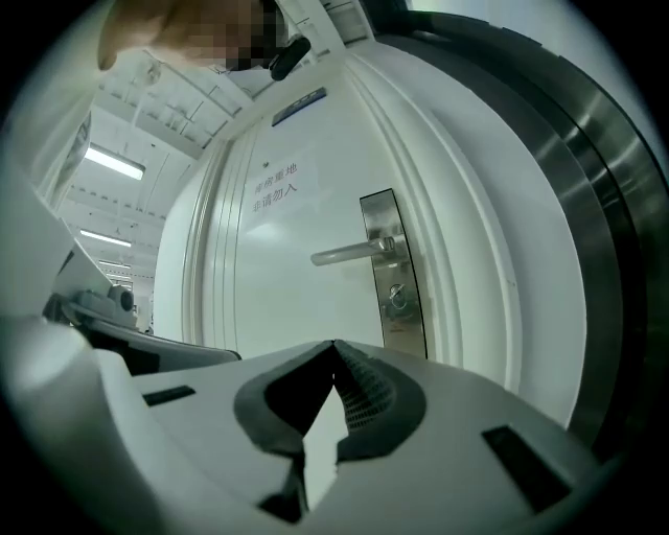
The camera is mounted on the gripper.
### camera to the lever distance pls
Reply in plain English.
Looks like 23.5 cm.

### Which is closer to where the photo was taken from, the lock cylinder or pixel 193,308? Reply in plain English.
The lock cylinder is closer to the camera.

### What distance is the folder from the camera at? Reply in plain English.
This photo doesn't show any folder.

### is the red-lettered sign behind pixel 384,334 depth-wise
Yes.

